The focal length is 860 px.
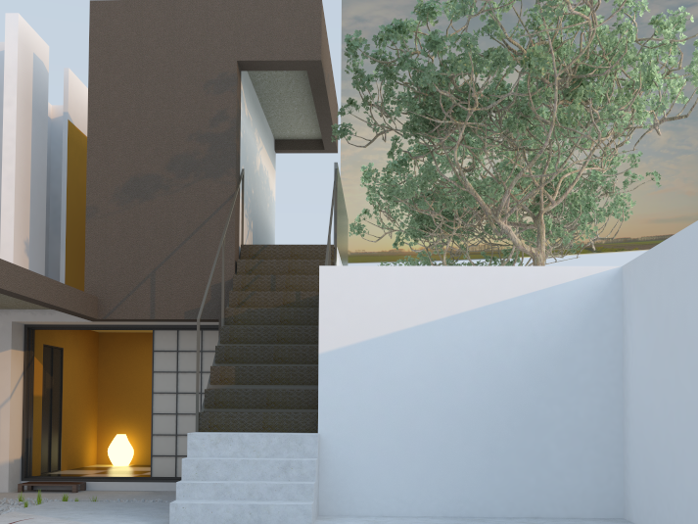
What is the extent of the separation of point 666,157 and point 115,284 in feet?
48.6

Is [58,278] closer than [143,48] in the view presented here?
No

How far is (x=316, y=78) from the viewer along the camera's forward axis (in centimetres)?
1103

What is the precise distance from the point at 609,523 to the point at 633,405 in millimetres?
1017

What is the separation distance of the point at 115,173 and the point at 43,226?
182 cm

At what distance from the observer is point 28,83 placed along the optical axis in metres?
11.3

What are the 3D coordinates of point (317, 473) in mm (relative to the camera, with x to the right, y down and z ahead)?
(-275, 1838, 7383)

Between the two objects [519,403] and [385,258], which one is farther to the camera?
[385,258]

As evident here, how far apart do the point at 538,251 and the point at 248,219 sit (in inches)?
145

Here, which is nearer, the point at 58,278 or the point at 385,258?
the point at 58,278

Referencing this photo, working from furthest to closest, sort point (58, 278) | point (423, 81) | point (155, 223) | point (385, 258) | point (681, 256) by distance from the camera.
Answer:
point (385, 258) → point (58, 278) → point (155, 223) → point (423, 81) → point (681, 256)

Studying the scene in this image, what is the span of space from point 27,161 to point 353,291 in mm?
5431

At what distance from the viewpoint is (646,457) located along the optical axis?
22.4ft

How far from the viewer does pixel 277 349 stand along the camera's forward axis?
870 cm

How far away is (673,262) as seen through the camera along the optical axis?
252 inches

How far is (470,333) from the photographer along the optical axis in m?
7.73

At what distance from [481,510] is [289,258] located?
411cm

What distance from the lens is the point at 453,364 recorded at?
7.69 metres

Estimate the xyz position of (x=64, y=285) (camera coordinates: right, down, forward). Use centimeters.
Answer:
(-296, 25, 906)

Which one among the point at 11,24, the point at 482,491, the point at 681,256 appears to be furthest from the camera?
the point at 11,24

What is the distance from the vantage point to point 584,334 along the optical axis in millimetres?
7686

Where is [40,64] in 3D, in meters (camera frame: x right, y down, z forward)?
(-3.99, -2.53, 11.67)

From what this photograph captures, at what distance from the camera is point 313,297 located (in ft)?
31.2
